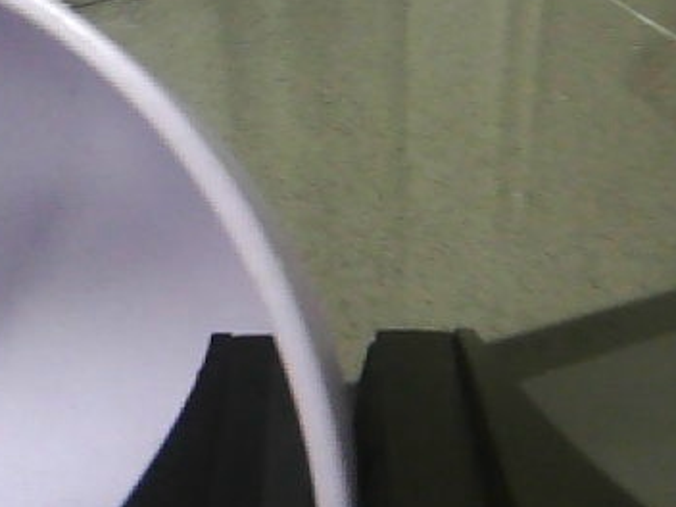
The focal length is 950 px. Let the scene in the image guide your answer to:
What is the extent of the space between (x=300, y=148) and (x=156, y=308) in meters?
0.605

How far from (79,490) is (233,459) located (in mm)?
82

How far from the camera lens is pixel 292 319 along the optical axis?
0.095 metres

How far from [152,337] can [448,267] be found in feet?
1.573

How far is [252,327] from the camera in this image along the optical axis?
0.142 meters

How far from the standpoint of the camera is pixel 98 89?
13.3cm

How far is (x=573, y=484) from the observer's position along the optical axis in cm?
8.4

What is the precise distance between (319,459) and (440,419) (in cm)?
1.7

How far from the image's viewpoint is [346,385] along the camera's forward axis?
0.362 feet

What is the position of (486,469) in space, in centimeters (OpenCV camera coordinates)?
(1.4, 2.0, 9.2)

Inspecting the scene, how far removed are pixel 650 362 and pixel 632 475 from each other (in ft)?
0.354

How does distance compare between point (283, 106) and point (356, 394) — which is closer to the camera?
point (356, 394)

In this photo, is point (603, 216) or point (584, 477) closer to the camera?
point (584, 477)

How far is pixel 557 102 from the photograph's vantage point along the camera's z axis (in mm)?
783

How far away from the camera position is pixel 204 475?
0.089 m

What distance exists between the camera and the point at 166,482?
88mm

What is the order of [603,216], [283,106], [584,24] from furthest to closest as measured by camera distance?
[584,24], [283,106], [603,216]

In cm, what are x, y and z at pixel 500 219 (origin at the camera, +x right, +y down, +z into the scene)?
(11.3, -2.4, 66.5)

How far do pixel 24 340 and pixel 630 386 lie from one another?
539mm

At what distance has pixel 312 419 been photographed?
0.298 feet

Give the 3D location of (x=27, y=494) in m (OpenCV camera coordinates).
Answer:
(-0.052, 0.040, 0.167)

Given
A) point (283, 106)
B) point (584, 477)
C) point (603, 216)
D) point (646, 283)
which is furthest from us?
point (283, 106)

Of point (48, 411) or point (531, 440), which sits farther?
point (48, 411)
